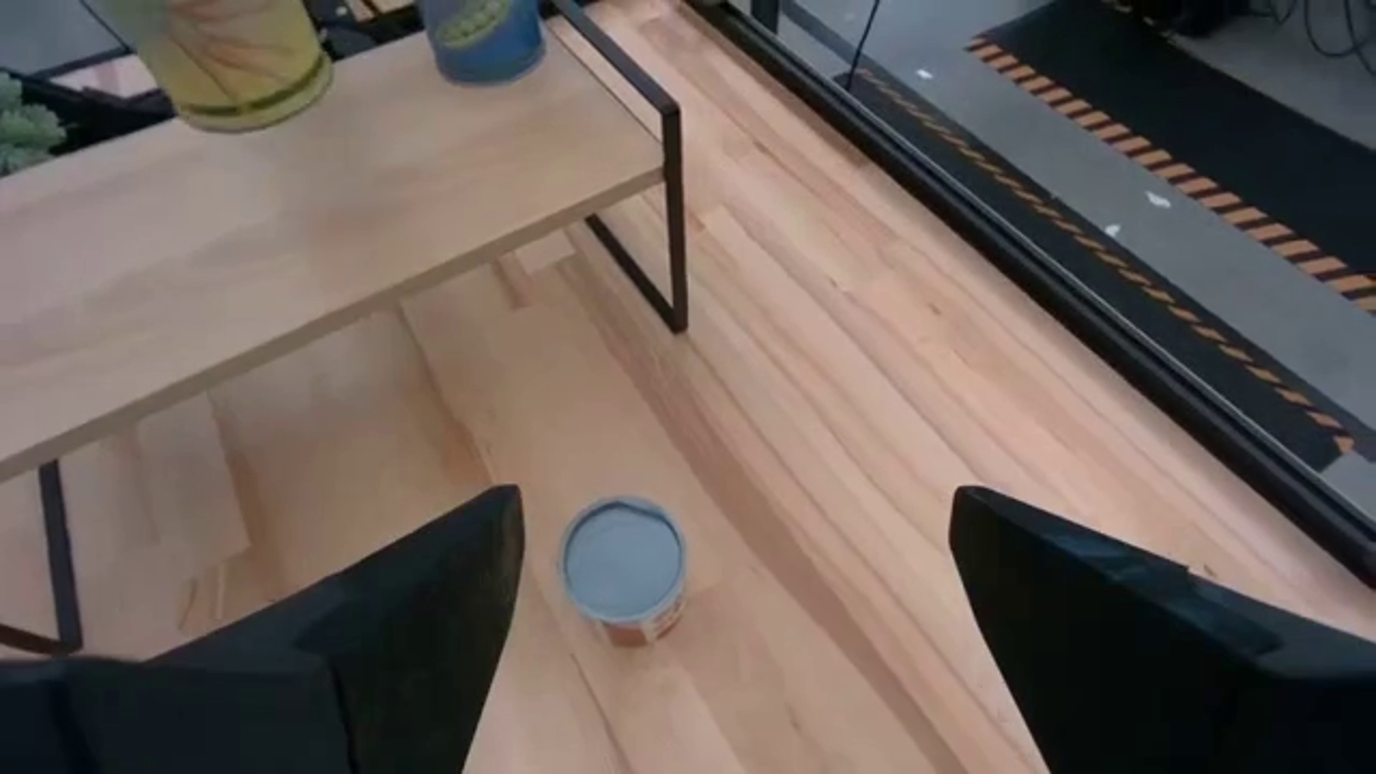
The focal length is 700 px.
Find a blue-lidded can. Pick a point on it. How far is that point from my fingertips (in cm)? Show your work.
Where the fingertips would meet: pixel (749, 510), depth ~ 10.9 cm
Blue-lidded can: pixel (495, 61), depth ~ 40.1 cm
Ahead = object depth - fingertip depth = 40.1 - 10.9 = 29.2 cm
Right of the fingertips ~ -11.8 cm
Down from the fingertips ~ -20.9 cm
Straight-line distance = sqrt(ahead**2 + right**2 + down**2) = sqrt(29.2**2 + (-11.8)**2 + (-20.9)**2) = 37.8 cm
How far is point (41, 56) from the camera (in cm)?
72.0
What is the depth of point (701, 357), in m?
0.48
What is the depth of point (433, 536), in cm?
8.5
